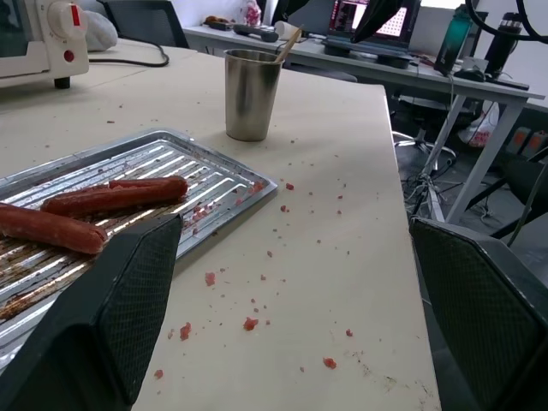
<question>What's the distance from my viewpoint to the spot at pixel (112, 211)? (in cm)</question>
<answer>23.0 centimetres</answer>
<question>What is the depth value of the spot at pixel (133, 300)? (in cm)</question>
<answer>6.8 centimetres</answer>
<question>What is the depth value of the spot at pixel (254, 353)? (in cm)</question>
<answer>16.2 centimetres</answer>
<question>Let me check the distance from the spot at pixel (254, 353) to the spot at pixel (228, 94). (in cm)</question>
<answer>28.6 centimetres</answer>
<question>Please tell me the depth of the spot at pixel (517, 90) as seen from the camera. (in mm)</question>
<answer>1149 millimetres</answer>
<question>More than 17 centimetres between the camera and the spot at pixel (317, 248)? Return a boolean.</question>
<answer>true</answer>
